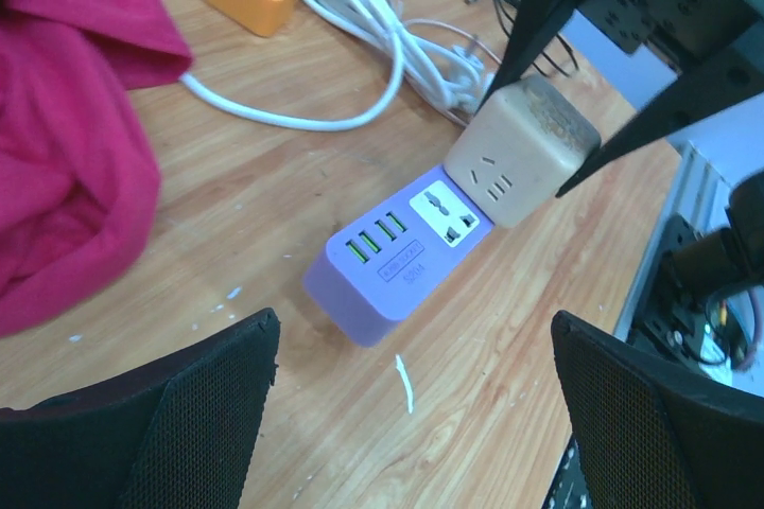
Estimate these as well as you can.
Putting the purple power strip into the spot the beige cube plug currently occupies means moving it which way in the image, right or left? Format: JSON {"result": "right"}
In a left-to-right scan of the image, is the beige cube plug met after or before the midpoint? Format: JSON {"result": "after"}
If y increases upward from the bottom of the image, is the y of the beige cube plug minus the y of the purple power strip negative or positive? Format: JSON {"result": "positive"}
